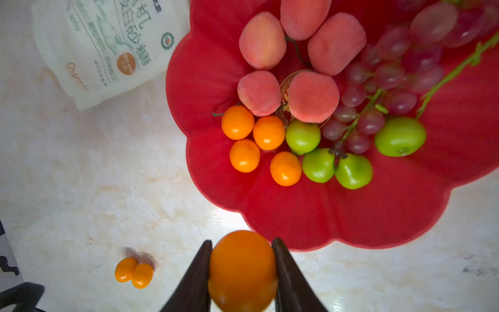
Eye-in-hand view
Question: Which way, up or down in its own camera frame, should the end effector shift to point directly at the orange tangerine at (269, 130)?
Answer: up

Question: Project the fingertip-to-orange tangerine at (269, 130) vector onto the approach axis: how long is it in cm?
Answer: 9.6 centimetres

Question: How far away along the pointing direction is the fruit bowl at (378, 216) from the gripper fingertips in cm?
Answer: 4.7 centimetres

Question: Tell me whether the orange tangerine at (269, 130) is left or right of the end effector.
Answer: right

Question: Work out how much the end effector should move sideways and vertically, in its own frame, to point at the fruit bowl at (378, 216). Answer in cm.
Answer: 11.8 centimetres right; 2.8 centimetres down

